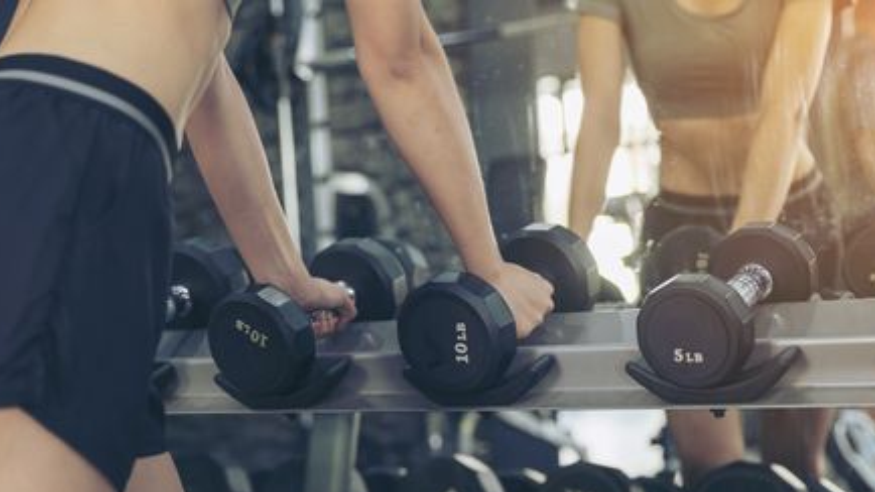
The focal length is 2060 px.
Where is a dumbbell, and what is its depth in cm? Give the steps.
Position in the image: (287, 329)
Opposite edges: (218, 365), (408, 251)
Span in the image = √((408 - 218)² + (365 - 251)²) = 222 px
Real span ≈ 22.0 cm
Distance = focal length · real span / span in the image = 2060 · 22.0 / 222 = 204.1 cm
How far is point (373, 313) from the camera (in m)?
2.23
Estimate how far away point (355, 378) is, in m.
2.11
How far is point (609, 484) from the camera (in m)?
2.36
